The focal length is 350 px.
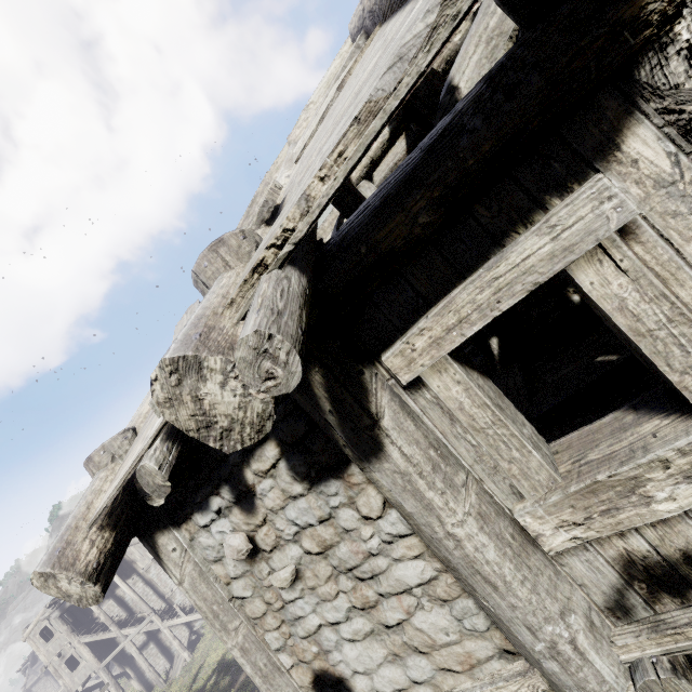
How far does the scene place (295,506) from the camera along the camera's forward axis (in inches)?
104

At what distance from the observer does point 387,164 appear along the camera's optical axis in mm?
10211

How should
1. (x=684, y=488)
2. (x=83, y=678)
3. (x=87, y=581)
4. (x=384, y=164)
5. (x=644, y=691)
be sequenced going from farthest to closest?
(x=83, y=678), (x=384, y=164), (x=87, y=581), (x=644, y=691), (x=684, y=488)

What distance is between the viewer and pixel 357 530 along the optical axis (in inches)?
97.3

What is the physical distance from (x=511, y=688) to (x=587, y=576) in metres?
0.89

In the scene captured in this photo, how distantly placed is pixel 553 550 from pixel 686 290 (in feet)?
5.08

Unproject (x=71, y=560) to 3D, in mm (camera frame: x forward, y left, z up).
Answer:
(2609, 2067, -1619)

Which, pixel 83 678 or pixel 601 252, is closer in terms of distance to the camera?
pixel 601 252

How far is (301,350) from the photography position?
1167mm

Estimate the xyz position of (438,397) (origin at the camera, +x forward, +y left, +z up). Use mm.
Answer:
(2123, -567, -315)

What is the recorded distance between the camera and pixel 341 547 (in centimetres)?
258

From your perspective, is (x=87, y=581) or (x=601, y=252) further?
(x=87, y=581)

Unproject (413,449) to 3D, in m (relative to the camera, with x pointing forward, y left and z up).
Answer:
(2.03, -0.40, -0.61)

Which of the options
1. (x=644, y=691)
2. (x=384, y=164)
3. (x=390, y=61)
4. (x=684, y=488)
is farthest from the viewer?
(x=384, y=164)

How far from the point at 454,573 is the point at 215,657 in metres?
28.7

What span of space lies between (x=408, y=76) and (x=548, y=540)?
7.82 ft

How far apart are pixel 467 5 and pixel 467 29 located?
8.36 meters

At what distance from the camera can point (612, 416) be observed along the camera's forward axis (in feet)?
6.88

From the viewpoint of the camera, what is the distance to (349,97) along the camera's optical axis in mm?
2477

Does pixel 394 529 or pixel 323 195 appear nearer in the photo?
pixel 323 195

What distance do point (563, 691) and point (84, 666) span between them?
37555 mm

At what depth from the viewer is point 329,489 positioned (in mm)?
2471

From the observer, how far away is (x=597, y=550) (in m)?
2.00
